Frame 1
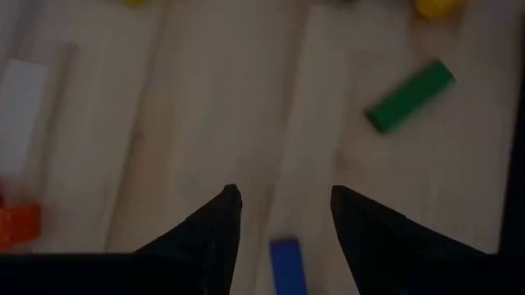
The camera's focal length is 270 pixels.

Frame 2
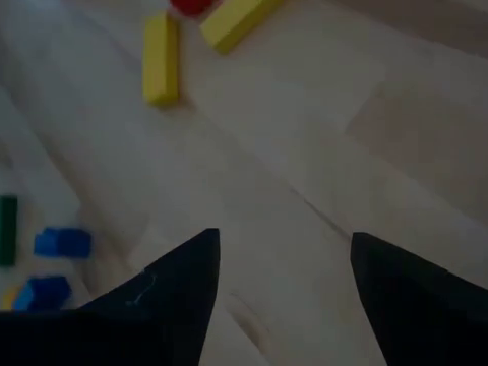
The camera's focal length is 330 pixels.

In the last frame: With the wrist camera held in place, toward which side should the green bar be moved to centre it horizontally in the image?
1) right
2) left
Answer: 1) right
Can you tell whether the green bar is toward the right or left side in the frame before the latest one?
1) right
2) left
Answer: 1) right
